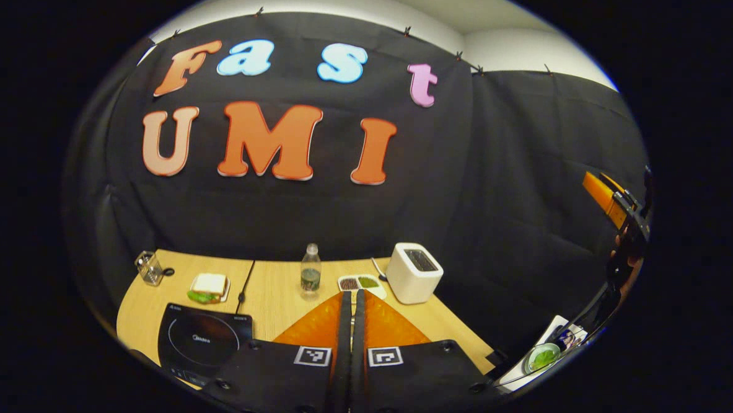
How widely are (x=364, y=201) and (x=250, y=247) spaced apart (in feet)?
1.614

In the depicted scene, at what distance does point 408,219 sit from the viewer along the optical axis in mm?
813

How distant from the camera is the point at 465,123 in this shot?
68.1cm

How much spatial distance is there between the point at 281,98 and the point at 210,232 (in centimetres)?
61.4

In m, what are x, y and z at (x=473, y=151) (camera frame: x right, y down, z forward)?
(0.472, -0.268, 0.746)

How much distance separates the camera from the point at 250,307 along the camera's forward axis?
39.7 centimetres

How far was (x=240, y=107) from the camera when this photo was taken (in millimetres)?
457

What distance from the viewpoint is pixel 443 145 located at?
28.02 inches

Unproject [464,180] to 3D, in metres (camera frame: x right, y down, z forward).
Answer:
(0.448, -0.131, 0.820)

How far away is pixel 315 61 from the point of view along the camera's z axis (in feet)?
1.483

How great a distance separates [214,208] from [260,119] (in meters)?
0.402

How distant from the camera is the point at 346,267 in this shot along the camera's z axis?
2.200 ft

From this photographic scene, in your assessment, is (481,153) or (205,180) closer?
(205,180)

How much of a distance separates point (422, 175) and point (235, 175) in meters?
0.688

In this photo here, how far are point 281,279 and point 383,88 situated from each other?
30.96 inches

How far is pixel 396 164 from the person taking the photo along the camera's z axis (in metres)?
0.701

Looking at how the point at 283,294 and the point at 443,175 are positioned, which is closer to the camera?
the point at 283,294

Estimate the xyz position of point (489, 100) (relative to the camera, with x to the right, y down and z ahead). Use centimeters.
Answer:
(56.6, -53.6, 64.3)

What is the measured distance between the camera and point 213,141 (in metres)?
0.489

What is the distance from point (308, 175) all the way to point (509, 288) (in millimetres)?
998
